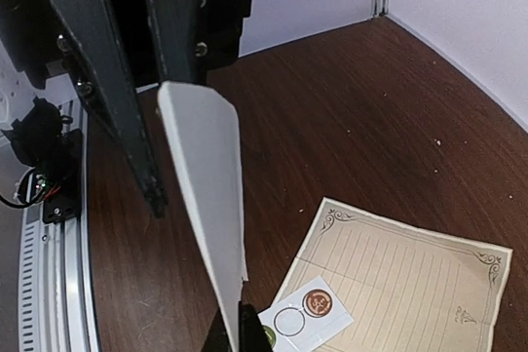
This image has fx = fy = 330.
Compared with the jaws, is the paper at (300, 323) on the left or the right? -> right
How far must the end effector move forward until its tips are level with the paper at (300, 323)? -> 5.7 inches
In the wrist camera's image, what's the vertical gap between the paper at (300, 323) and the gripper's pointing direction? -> 8.3 inches down
